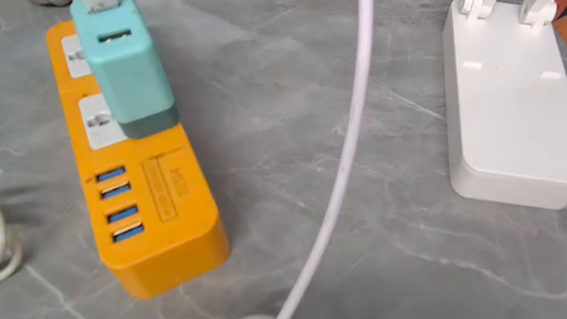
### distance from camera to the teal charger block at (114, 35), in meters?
Roughly 0.159 meters from the viewpoint.

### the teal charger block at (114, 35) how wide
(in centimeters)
It's about 2.6 centimeters across.

